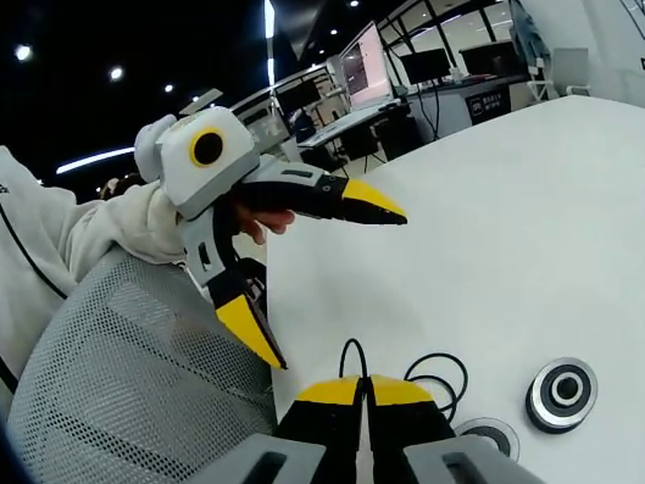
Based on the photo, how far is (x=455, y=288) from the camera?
0.19 metres

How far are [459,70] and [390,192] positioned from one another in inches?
83.92

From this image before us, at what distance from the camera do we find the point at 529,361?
0.354 feet

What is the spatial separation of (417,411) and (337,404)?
1.07 inches

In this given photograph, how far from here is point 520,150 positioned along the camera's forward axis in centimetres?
32.9

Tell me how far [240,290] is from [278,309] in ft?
0.52

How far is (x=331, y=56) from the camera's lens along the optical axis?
421.4 cm

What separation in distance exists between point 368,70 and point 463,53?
121.30 inches

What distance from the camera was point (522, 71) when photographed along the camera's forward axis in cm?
138.3

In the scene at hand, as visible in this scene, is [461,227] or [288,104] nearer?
[461,227]

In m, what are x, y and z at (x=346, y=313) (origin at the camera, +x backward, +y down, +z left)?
(-0.231, 0.066, -0.022)

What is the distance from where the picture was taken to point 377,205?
164 millimetres

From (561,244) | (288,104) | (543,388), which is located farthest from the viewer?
(288,104)

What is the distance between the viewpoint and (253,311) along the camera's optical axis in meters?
0.14

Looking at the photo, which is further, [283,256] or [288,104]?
[288,104]

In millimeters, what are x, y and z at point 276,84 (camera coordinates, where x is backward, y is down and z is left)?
(-4620, -3266, 1066)

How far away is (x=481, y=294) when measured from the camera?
17.1 centimetres

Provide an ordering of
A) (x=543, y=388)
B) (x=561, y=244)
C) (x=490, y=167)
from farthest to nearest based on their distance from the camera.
(x=490, y=167), (x=561, y=244), (x=543, y=388)

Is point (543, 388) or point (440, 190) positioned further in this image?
point (440, 190)

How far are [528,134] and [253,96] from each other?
553.8cm

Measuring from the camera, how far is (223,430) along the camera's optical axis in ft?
0.58

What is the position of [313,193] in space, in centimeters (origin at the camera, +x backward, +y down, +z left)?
(-17.8, -3.4, 0.6)

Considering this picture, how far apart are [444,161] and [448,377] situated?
1.298 ft
